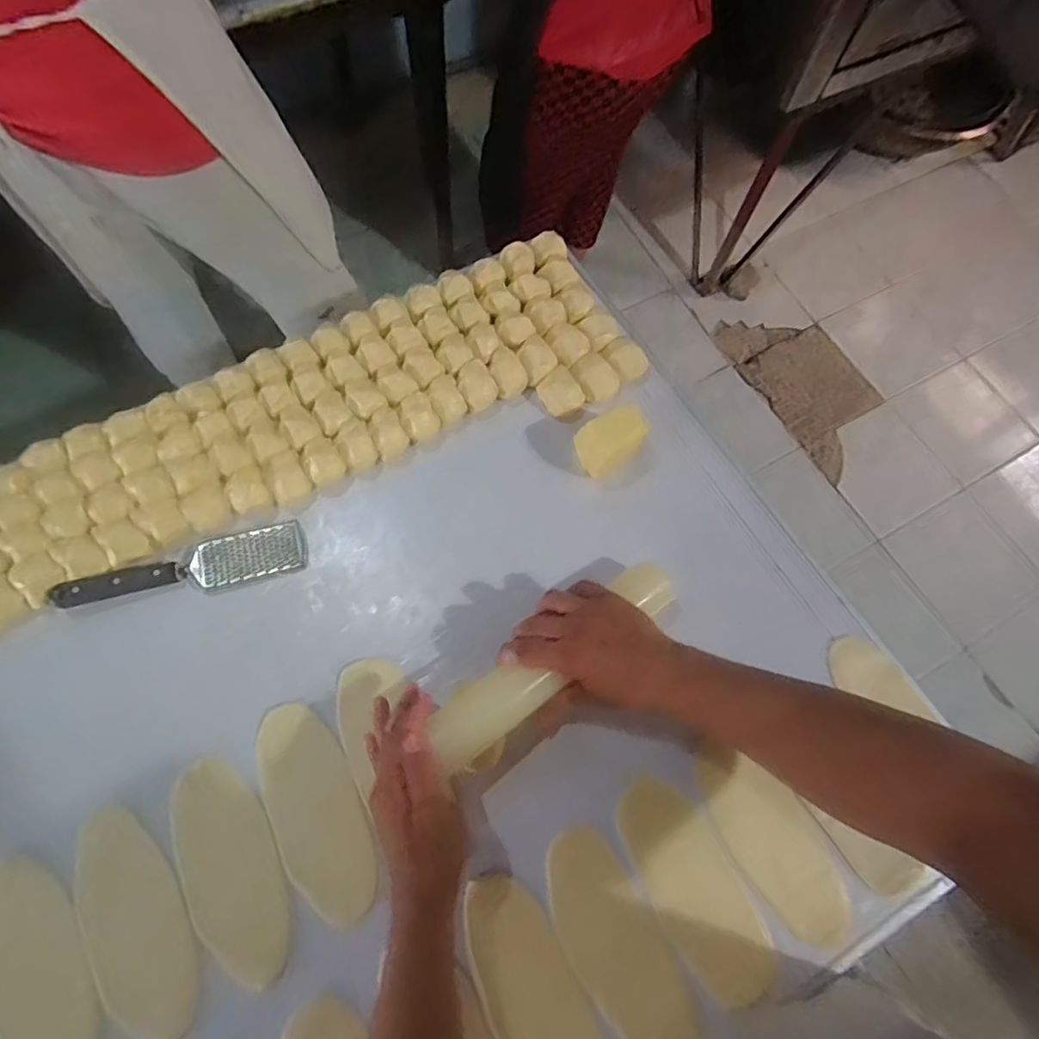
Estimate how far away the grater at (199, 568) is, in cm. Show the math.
Opposite edges: (46, 603), (307, 542)
Real size ≈ 26.6 cm
Size in the image = sqrt((307 - 46)^2 + (603 - 542)^2) = 268 px
Focal length ≈ 580 px
Distance from the camera = focal length * real size / size in the image = 580 * 26.6 / 268 = 57.6 cm
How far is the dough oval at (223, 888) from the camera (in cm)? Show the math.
Opposite edges: (198, 763), (262, 990)
Real size ≈ 20.2 cm
Size in the image = sqrt((262 - 198)^2 + (990 - 763)^2) = 236 px
Distance from the camera = focal length * real size / size in the image = 580 * 20.2 / 236 = 49.6 cm
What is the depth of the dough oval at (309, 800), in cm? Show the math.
Opposite edges: (281, 705), (354, 924)
Real size ≈ 20.3 cm
Size in the image = sqrt((354 - 281)^2 + (924 - 705)^2) = 231 px
Distance from the camera = focal length * real size / size in the image = 580 * 20.3 / 231 = 51.0 cm
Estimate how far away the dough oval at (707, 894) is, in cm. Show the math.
Opposite edges: (633, 784), (758, 1000)
Real size ≈ 21.3 cm
Size in the image = sqrt((758 - 633)^2 + (1000 - 784)^2) = 250 px
Distance from the camera = focal length * real size / size in the image = 580 * 21.3 / 250 = 49.4 cm
